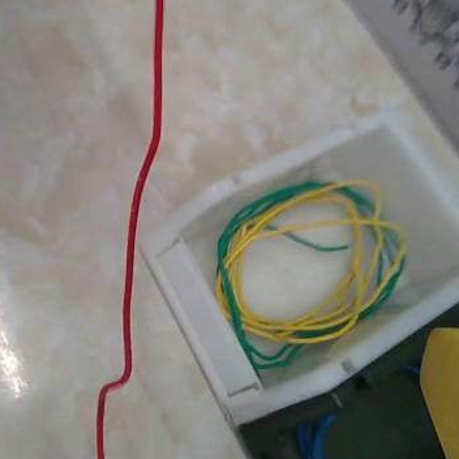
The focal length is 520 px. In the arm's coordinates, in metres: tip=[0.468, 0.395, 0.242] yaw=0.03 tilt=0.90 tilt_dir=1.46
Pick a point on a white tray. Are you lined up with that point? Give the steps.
White tray: at (438, 202)
Spot straight below the gripper: (102, 389)
Error right in the image: about 0.199 m
Error up in the image: about 0.104 m
Image right, in the arm's axes = (cos(yaw), sin(yaw)) = (cos(0.03), sin(0.03)) = (1.000, 0.030)
Image up, in the arm's axes = (-sin(yaw), cos(yaw)) = (-0.030, 1.000)
Move = error right * image right + error up * image up = 0.199 * (1.000, 0.030) + 0.104 * (-0.030, 1.000) = (0.196, 0.110) m
Goal = tip + move = (0.468, 0.395) + (0.196, 0.110) = (0.664, 0.505) m
Length of the move = sqrt(0.196^2 + 0.110^2) = 0.225 m
Lined up (within 0.02 m)? 0.225 >= 0.02, so no
